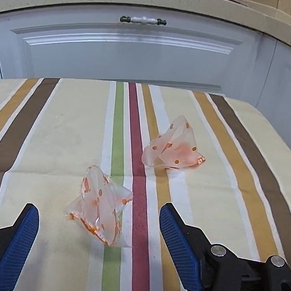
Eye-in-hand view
The distance between the lens and pixel [242, 136] is 28 cm.
From where the picture was taken, pixel [153, 42] is about 55 cm away.
Pixel [40, 72] appears at a camera distance of 52 cm.
From the viewpoint of this photo, pixel [130, 157] is 22 cm away.
Of the pair pixel [237, 47] and pixel [83, 113], the one farther out is pixel [237, 47].
Along the camera's viewing axis, pixel [53, 138] is 22 cm out.
The segment joining pixel [237, 47] and pixel [242, 136] has a length of 47 cm.
The straight-line distance between pixel [53, 138] and pixel [40, 72] is 40 cm.
